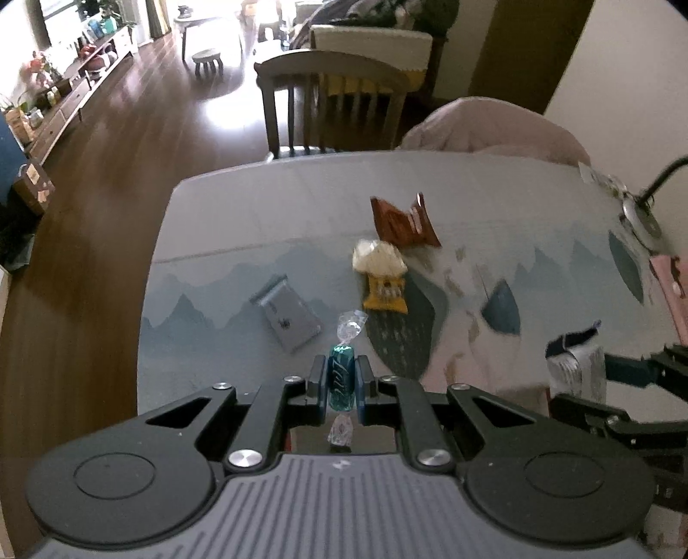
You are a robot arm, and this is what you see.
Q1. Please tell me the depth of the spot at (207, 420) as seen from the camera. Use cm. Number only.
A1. 7.5

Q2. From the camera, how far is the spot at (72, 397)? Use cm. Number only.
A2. 96.5

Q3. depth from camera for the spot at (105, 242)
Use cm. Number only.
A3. 132.3

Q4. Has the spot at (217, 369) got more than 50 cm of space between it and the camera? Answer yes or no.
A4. No

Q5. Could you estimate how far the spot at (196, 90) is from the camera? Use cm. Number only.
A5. 205.7

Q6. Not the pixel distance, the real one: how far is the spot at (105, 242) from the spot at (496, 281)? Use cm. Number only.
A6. 169.5

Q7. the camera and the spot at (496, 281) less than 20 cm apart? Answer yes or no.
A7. No

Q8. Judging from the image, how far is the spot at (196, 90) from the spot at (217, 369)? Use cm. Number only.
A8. 259.1

